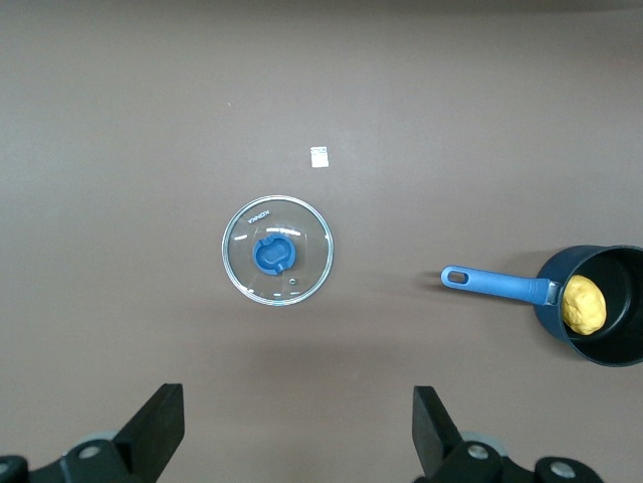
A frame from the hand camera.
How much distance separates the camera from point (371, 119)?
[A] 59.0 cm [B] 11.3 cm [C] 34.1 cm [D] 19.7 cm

[A]

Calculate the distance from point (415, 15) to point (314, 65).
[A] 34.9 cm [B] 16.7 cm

[B]

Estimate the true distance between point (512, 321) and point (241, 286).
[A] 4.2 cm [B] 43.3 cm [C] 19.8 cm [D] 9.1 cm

[B]

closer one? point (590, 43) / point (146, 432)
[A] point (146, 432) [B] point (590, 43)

[A]

